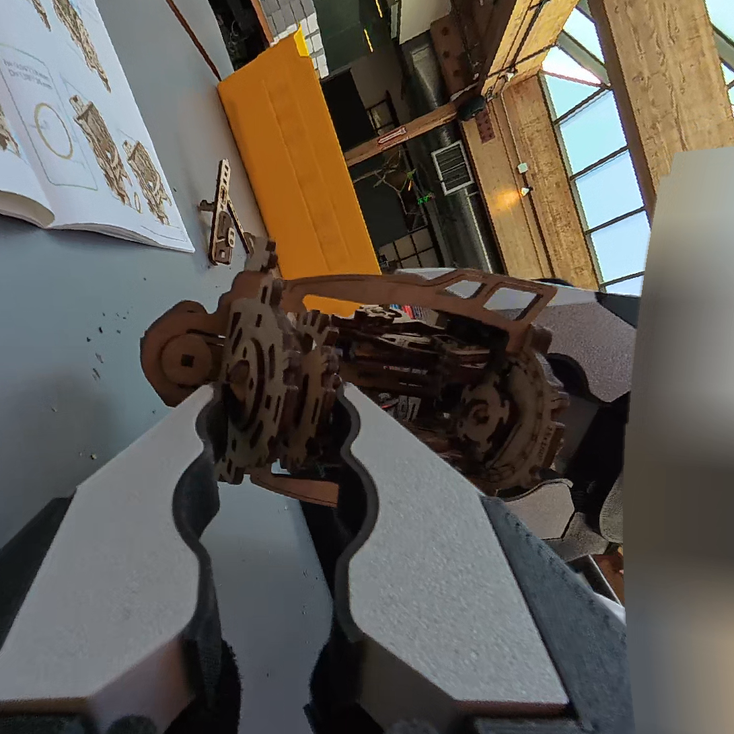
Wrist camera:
- Is the point at column 177, row 340 nearer the camera than the point at column 262, row 26 is? Return a boolean.
- true
- Is the wooden model at column 257, row 373 nearer the camera than the point at column 353, row 363 is? Return a boolean.
- true
- Is the point at column 269, row 289 nearer the camera than the point at column 196, row 524 is? Return a boolean.
- false
- Is the point at column 346, row 490 nearer the camera than the point at column 40, row 691 is? Return a boolean.
- false
- Roughly how far is the point at column 40, row 691 from the wooden model at column 257, row 373 in the actual scene? Report lengths in inches.
- 3.1 in
- Estimate the true distance between the point at column 346, row 490 and the point at column 262, row 26. Report lengths in inches.
- 121.9 in
